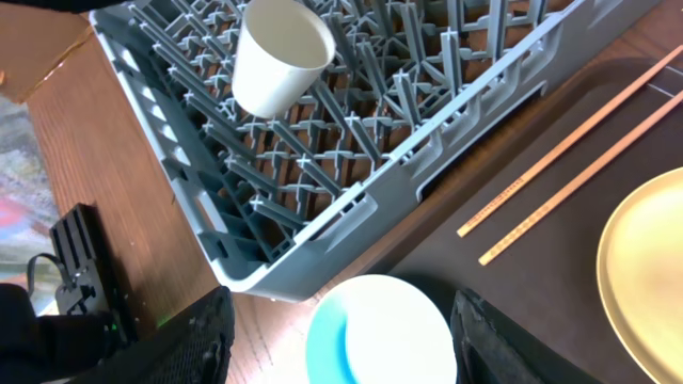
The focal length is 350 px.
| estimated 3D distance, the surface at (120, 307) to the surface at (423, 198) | 37 centimetres |
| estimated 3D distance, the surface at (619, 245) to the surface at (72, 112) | 77 centimetres |
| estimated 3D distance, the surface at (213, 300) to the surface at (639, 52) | 41 centimetres |
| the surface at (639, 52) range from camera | 31 centimetres |
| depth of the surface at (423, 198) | 33 centimetres |
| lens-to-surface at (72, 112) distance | 59 centimetres |
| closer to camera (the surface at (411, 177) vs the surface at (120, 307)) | The surface at (411, 177) |
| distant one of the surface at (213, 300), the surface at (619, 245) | The surface at (619, 245) |
